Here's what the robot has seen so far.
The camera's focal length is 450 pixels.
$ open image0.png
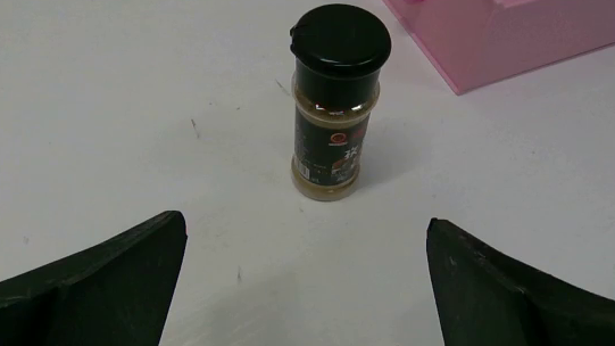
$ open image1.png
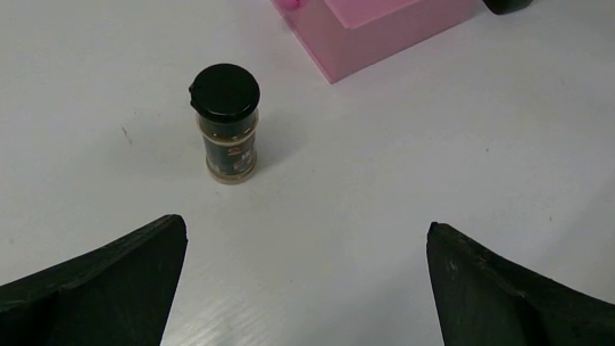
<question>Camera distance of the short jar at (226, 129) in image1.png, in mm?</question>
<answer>Approximately 270 mm.</answer>
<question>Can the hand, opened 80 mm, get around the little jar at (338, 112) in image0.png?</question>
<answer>Yes.</answer>
